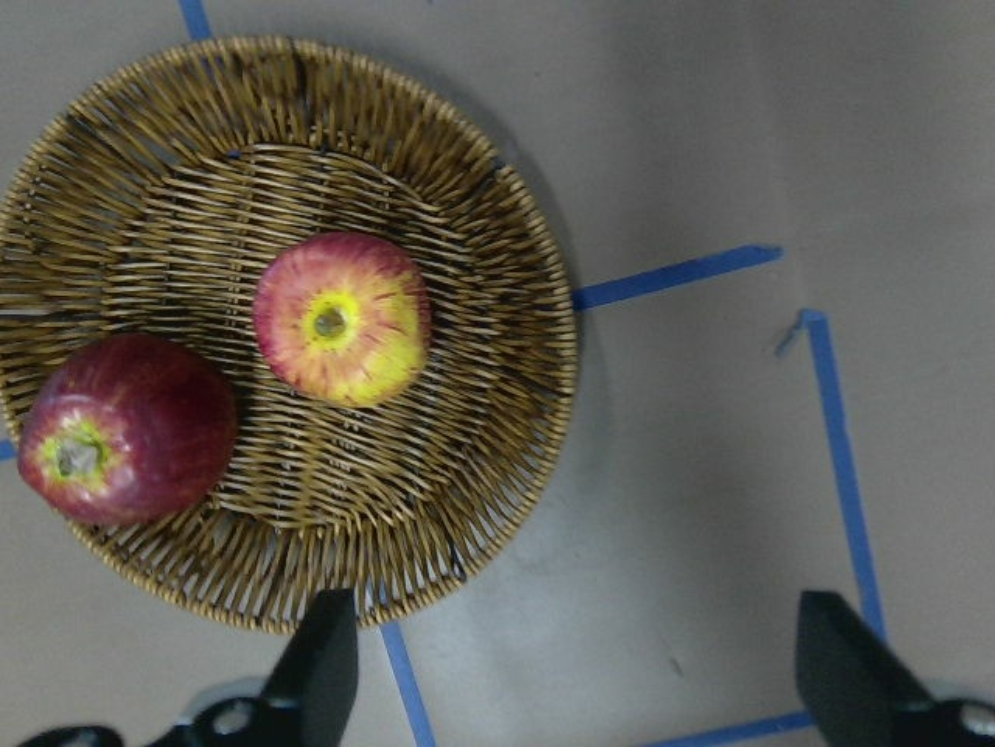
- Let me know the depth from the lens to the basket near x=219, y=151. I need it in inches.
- 12 inches.
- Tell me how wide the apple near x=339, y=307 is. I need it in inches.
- 3 inches.
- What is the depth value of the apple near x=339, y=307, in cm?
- 27 centimeters.
